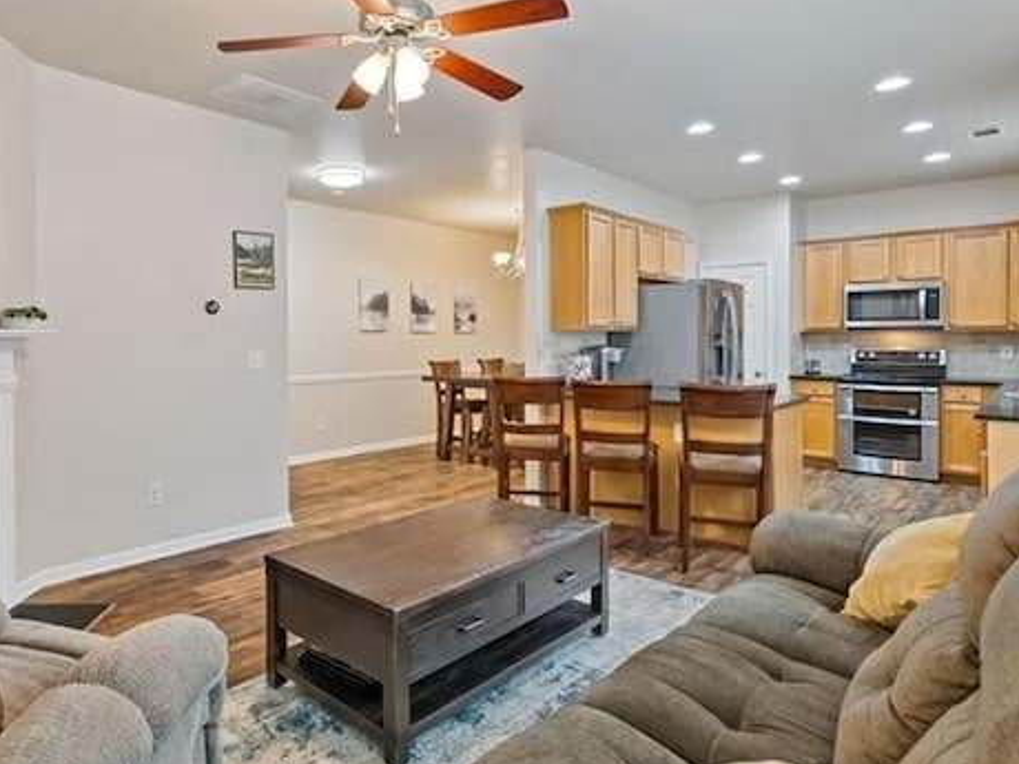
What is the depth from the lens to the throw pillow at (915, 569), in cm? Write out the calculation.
Edge pixels: (844, 614), (972, 512)
Real span parallel to the image plane: about 40.9 cm
Apparent span = sqrt((972 - 844)^2 + (614 - 512)^2) = 164 px
Focal length: about 670 px
Depth = focal length * real span / apparent span = 670 * 40.9 / 164 = 167.1 cm
